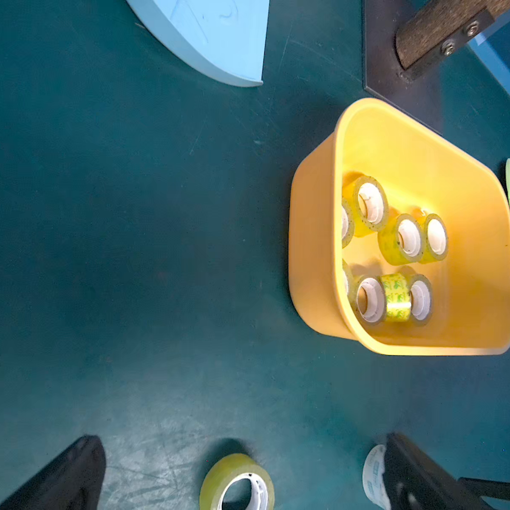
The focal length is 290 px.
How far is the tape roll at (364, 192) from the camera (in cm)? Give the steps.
Actual size ≈ 4.6 cm
Edges: (358, 177), (374, 231)
Size in the image = √((374 - 358)² + (231 - 177)²) = 56 px
Distance from the camera = focal length · actual size / size in the image = 290 · 4.6 / 56 = 23.8 cm
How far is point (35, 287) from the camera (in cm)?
14.7
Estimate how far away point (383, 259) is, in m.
0.27
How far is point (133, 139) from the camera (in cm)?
17.6
